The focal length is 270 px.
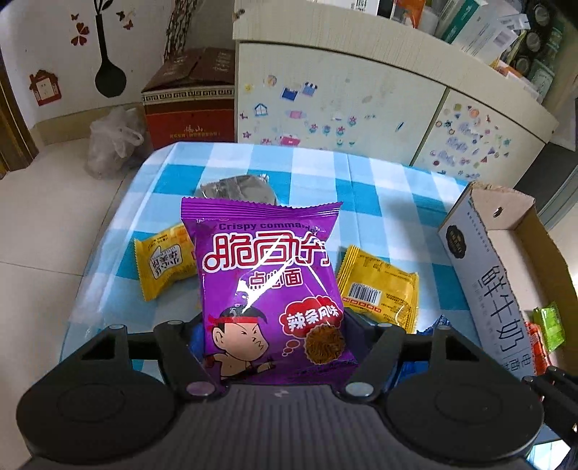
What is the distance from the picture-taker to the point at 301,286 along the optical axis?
0.426 feet

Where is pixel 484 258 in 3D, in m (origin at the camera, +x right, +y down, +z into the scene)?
(0.208, 0.010, 0.217)

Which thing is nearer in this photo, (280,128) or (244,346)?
(244,346)

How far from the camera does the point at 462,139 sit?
31.6 cm

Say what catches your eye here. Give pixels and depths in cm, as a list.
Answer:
- blue-and-white checked tablecloth [361, 203]: 30.9 cm
- silver packet [238, 188]: 26.4 cm
- stickered cabinet [343, 101]: 29.6 cm
- purple noodle-snack packet [269, 286]: 12.5 cm
- plastic bag [112, 141]: 56.8 cm
- red carton [190, 116]: 48.5 cm

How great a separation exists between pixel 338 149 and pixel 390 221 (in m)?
0.13

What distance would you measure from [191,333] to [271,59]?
0.29m

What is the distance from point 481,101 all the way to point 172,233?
0.43 metres

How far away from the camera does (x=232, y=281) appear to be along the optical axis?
12.2cm

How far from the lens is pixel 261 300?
12.3 centimetres

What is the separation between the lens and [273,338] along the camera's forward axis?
121 mm

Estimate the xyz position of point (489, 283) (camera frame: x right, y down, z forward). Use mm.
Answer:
(211, 35, 210)

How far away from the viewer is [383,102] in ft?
0.95

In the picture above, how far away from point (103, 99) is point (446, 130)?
1.01 meters

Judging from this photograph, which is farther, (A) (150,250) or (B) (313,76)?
(B) (313,76)

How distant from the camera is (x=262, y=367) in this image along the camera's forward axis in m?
0.12

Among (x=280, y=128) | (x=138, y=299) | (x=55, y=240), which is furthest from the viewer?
(x=55, y=240)

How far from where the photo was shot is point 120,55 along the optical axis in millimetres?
565
